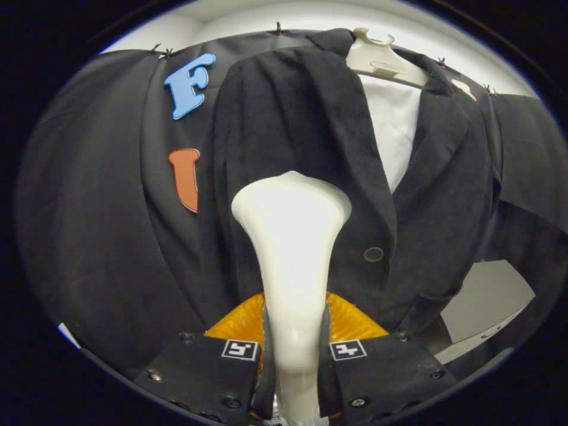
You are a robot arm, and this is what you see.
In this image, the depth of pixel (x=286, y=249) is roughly 12.0 cm.
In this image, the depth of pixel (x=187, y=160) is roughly 66.0 cm.
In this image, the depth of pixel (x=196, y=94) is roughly 56.9 cm.
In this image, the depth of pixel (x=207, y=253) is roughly 23.2 cm.
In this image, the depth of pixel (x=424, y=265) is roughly 18.1 cm.
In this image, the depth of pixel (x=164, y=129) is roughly 62.8 cm.
